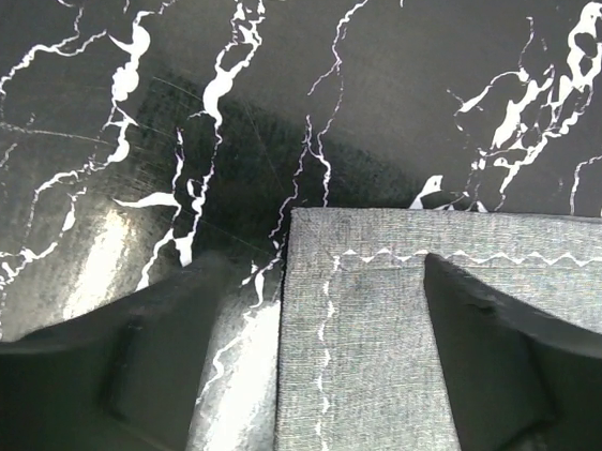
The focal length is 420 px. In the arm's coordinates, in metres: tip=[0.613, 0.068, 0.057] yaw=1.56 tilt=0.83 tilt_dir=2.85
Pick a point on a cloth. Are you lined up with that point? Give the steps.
Cloth: pixel (363, 386)
Spot straight below the gripper: (301, 245)
Offset right in the picture ≈ 0.033 m
Offset up in the picture ≈ -0.070 m
Picture right, in the arm's axes = (cos(yaw), sin(yaw)) = (cos(1.56), sin(1.56)) = (0.011, 1.000)
Picture up, in the arm's axes = (-sin(yaw), cos(yaw)) = (-1.000, 0.011)
Move = offset right × picture right + offset up × picture up = 0.033 × (0.011, 1.000) + (-0.070) × (-1.000, 0.011) = (0.070, 0.032) m
New position = tip + move = (0.613, 0.068) + (0.070, 0.032) = (0.683, 0.100) m
Distance to move = √(0.070² + 0.032²) = 0.077 m
Lined up (within 0.02 m)? 0.077 ≥ 0.02, so no
